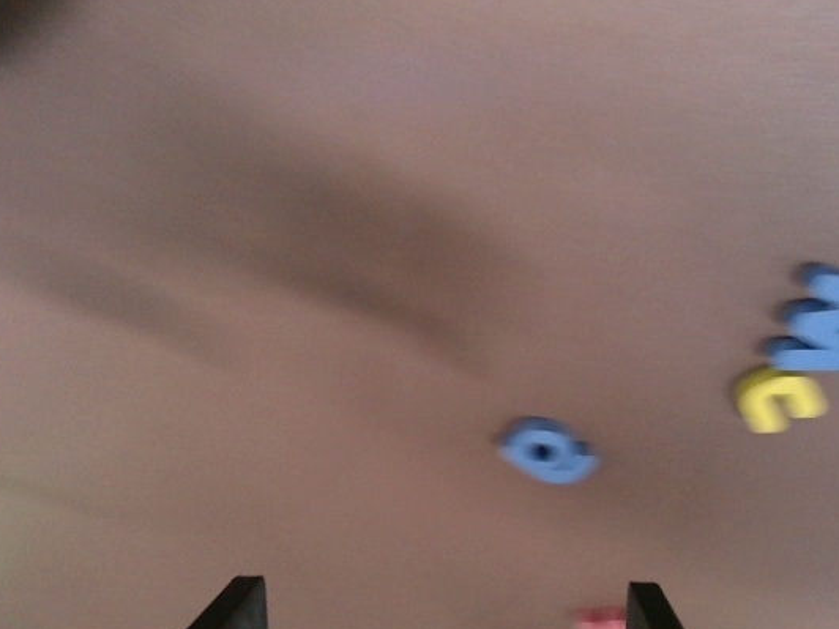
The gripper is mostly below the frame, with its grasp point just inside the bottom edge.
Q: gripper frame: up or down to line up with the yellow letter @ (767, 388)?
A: up
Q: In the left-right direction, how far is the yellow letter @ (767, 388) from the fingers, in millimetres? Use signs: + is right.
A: 113
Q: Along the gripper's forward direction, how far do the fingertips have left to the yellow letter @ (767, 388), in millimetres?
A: 63
